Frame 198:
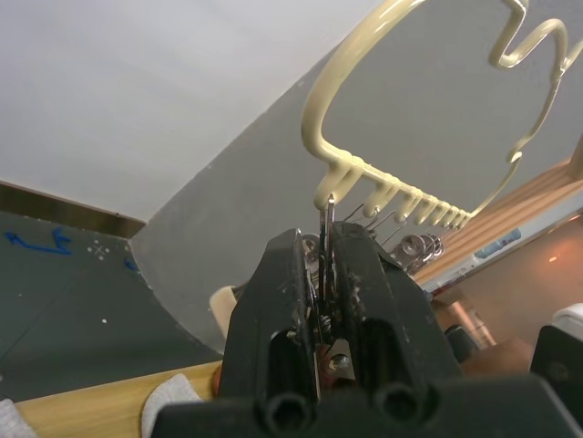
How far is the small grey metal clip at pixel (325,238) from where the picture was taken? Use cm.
It's roughly 8.8 cm from the lens.

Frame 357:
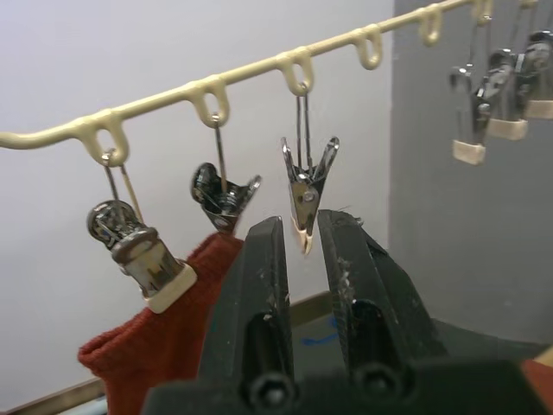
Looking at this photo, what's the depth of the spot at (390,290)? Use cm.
Around 7.1 cm.

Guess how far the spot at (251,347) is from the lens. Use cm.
It's about 6.3 cm away.

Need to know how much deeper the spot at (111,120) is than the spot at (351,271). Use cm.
My estimate is 7.6 cm.

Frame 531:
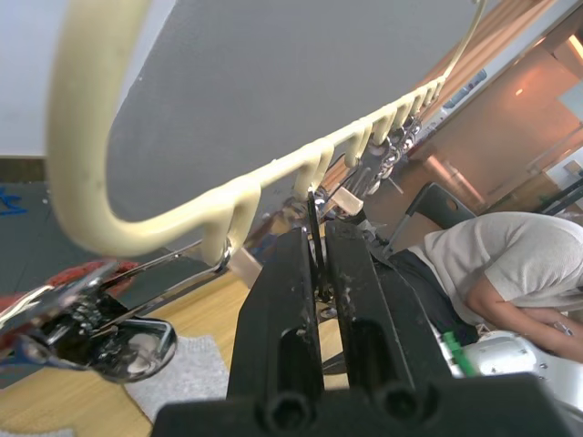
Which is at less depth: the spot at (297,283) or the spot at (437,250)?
The spot at (297,283), it seems.

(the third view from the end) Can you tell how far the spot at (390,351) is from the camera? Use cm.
It's about 6.1 cm away.

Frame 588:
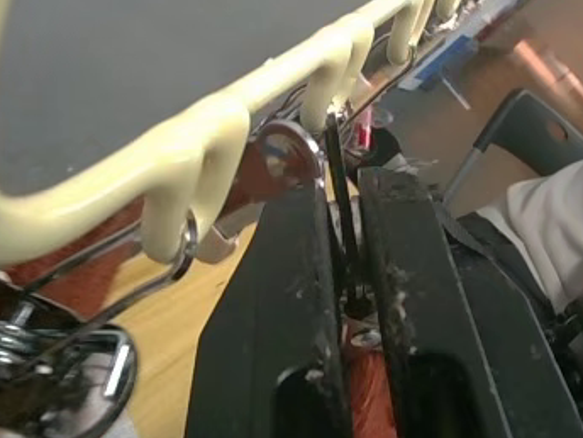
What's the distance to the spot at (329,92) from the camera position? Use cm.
About 10.9 cm from the camera.

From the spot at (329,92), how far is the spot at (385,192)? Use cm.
Somewhere around 2.8 cm.

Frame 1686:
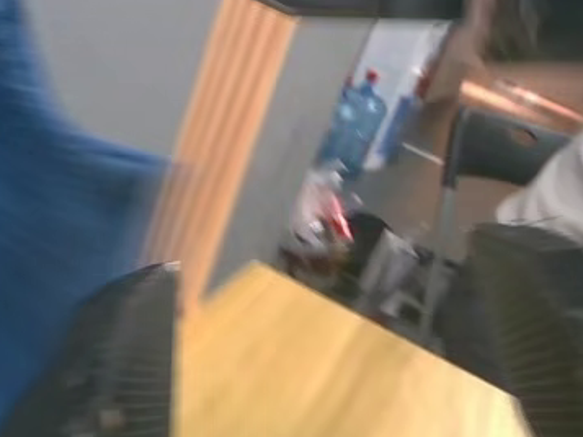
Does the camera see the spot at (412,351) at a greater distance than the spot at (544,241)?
yep

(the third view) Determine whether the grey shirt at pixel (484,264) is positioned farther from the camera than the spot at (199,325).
yep

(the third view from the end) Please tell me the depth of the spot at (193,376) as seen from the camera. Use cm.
I'd estimate 33.0 cm.

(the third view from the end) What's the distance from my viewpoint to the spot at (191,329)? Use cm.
Maybe 36.1 cm.

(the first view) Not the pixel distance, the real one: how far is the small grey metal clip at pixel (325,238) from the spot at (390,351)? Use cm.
Close to 3.3 cm.

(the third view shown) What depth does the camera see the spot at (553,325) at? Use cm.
It's roughly 93.5 cm from the lens.

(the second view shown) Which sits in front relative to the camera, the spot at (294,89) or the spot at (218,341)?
Pretty sure it's the spot at (218,341).

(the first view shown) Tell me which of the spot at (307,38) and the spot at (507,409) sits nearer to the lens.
The spot at (507,409) is closest.

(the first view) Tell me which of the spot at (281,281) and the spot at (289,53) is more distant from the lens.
The spot at (289,53), I'd say.

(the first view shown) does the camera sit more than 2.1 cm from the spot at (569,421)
yep

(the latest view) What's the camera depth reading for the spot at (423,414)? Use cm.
Depth: 42.7 cm.

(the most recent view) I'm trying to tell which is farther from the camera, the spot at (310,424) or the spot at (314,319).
That's the spot at (314,319).

